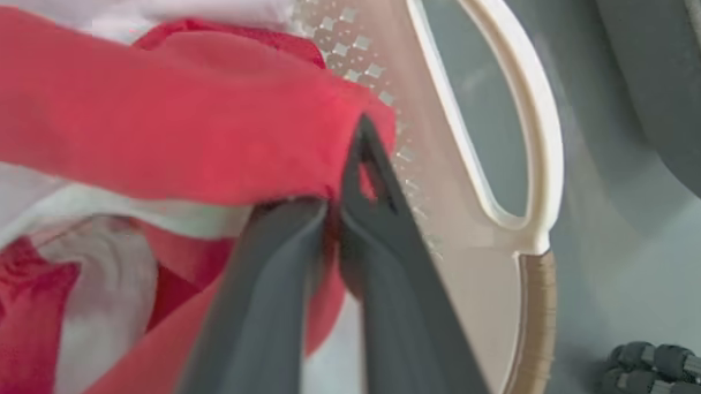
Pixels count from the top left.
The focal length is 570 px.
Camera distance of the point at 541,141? approx. 187 mm
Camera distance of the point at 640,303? approx. 521 mm
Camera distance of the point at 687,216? approx. 554 mm
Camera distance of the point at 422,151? approx. 228 mm
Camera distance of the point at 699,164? approx. 398 mm
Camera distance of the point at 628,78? approx. 409 mm
